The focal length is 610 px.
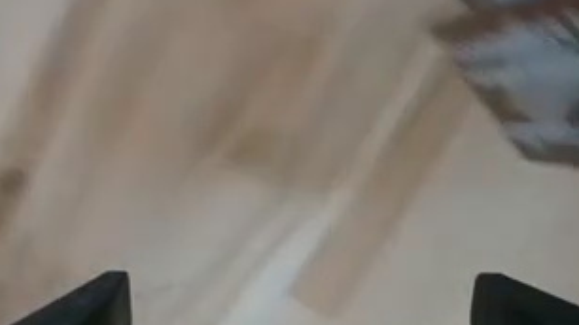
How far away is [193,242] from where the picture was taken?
176 mm

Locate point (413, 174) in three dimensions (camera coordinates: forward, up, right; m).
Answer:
(0.175, -0.004, 0.034)

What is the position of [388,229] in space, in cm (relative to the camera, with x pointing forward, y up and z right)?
(17.8, -2.0, 2.8)

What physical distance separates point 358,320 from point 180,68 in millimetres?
91

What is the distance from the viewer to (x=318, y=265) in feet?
0.59

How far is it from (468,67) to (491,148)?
24 mm

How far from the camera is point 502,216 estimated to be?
180 mm

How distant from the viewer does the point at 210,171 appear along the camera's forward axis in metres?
0.17

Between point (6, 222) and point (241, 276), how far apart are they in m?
0.07

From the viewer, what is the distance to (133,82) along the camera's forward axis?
16.3cm

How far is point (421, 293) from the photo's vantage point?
0.18 m

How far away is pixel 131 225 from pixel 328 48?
74mm

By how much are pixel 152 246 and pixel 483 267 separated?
0.320ft

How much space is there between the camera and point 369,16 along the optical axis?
16.3cm

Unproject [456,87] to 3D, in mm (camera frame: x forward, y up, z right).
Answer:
(169, 20, 44)

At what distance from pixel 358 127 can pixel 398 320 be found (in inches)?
2.42

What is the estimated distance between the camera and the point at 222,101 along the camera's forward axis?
0.544 feet

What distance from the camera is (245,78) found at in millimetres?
165
